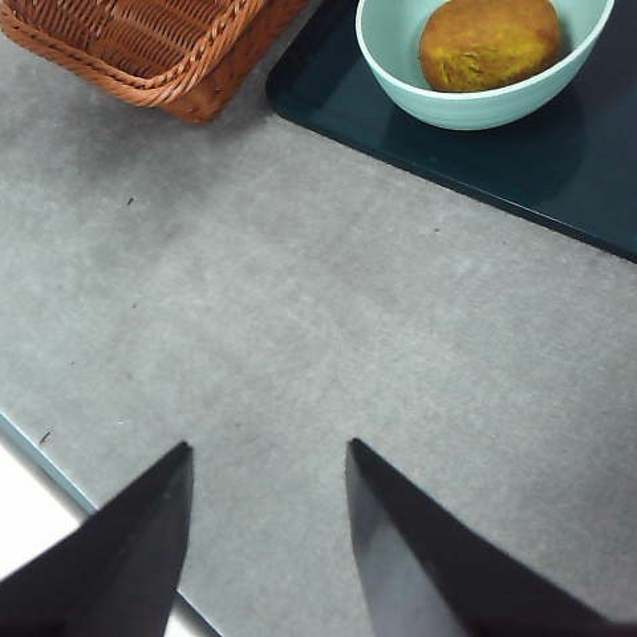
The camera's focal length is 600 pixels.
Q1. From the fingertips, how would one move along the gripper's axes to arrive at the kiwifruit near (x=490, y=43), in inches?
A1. right by 4.4 in, then up by 3.6 in, then forward by 8.8 in

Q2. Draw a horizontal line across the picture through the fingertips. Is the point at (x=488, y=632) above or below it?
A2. below

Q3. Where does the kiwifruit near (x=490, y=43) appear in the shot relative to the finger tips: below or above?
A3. above

